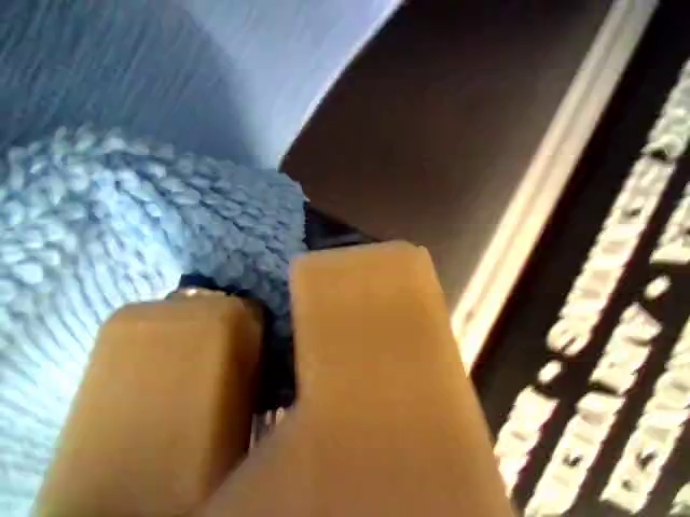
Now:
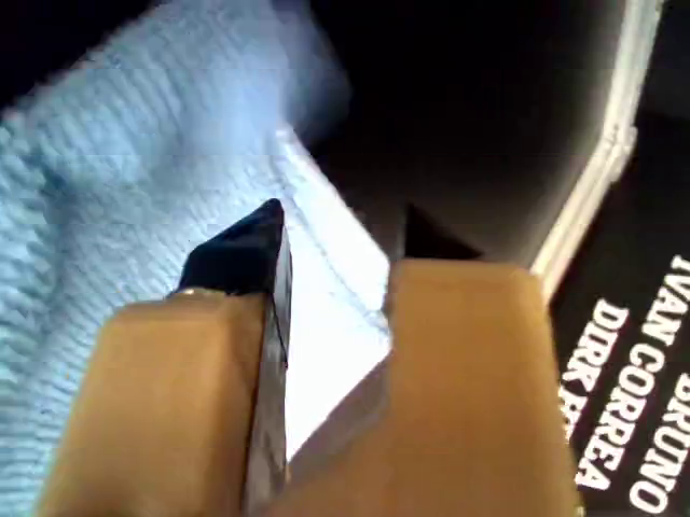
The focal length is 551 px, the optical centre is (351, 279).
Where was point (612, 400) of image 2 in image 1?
[686, 192]
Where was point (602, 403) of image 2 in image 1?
[674, 197]
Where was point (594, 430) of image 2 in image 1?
[665, 226]
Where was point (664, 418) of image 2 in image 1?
out of view
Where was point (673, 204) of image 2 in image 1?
out of view
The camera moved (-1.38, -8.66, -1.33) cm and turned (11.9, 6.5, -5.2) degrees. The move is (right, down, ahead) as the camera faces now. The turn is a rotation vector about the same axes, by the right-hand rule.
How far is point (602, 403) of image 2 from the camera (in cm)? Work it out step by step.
Same point in image 1: (674, 197)
Lens distortion: small
Corrected for the turn = (674, 197) rotated by (-11.9, -6.5, 5.2) degrees = (594, 338)
Parallax in y = 338 - 403 = -65 px
Pixels from centre = 338 - 279 = 59 px
Depth = (focal length × move down - pixels from centre × move ahead) / parallax = (551 × (-8.66) - 59 × (-1.33)) / (-65) = (-4771.66 - (-78.47)) / (-65) = -4693.19 / (-65) = 72.2 cm
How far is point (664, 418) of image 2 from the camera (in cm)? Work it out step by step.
Same point in image 1: out of view, so can't triangulate
Depth by eye ≈ 69.0 cm
